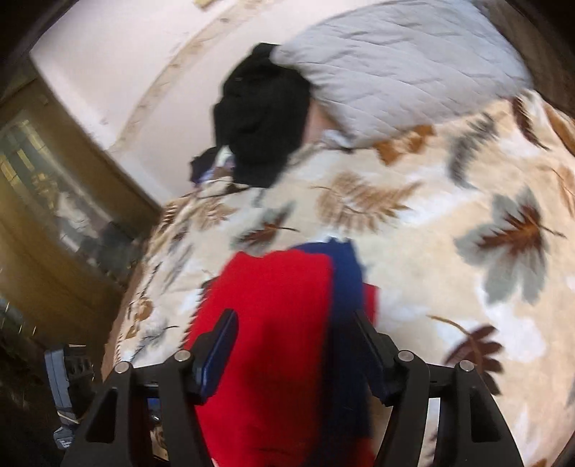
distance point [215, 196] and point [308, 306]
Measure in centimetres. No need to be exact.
52cm
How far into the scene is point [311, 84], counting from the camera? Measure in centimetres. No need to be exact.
37cm
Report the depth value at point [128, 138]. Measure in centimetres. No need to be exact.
89cm
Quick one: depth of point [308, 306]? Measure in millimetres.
175mm
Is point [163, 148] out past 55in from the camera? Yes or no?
No
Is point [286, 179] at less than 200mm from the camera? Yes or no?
No
